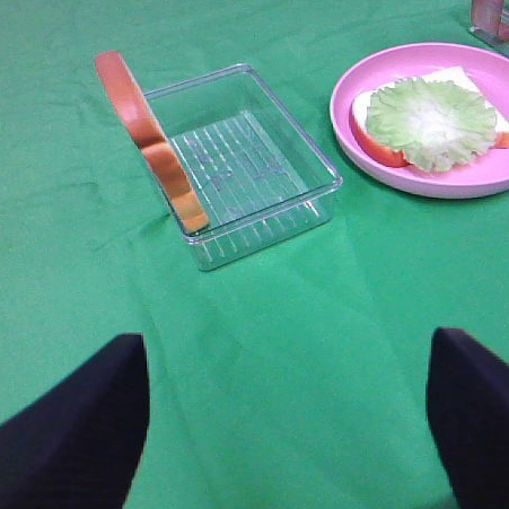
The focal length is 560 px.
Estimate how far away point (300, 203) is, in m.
0.432
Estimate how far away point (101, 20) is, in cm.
71.2
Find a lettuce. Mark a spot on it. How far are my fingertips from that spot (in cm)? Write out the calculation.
Where the fingertips would meet: at (285, 369), depth ≈ 12.1 cm
Lettuce: at (441, 123), depth ≈ 50.7 cm
Forward = object depth - fingertip depth = 50.7 - 12.1 = 38.6 cm
Right of the fingertips ≈ 14.2 cm
Down from the fingertips ≈ -12.3 cm
Distance = √(forward² + right² + down²) = √(38.6² + 14.2² + (-12.3)²) = 42.9 cm
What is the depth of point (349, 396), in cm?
37.2
